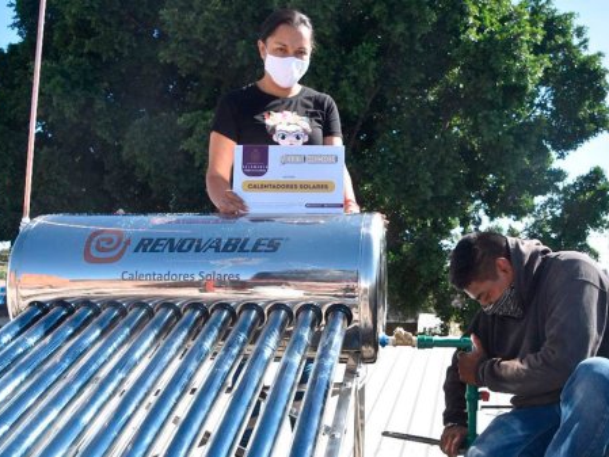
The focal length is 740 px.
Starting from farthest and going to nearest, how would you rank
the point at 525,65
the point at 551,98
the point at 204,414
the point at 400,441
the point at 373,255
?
the point at 551,98, the point at 525,65, the point at 400,441, the point at 373,255, the point at 204,414

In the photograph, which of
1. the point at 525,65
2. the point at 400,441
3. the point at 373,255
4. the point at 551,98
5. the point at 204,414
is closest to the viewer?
the point at 204,414

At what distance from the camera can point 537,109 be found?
16.5 m

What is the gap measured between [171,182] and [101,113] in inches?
75.9

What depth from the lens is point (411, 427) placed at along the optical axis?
4.60 meters

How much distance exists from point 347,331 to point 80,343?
79cm

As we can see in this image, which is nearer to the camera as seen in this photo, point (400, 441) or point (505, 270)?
point (505, 270)

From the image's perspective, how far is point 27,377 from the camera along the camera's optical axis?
201cm

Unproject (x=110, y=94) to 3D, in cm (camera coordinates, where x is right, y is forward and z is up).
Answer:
(-385, 1477, 266)

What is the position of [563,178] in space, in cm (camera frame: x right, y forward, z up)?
(554, 1595, 107)

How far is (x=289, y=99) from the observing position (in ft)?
10.5

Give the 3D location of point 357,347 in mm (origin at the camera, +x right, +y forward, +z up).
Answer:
(164, 2305, -369)

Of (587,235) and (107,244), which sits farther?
(587,235)

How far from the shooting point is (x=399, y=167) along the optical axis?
13.3 metres

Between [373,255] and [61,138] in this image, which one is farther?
[61,138]

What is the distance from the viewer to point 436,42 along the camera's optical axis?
14.3m

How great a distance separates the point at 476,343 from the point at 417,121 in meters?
11.5

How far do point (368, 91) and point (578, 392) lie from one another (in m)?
12.1

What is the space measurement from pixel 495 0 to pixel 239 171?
13.9 meters

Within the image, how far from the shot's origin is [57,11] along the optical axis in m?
15.9

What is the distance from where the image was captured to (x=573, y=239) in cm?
1558

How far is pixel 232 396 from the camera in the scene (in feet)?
6.26

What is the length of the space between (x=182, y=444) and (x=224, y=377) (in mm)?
310
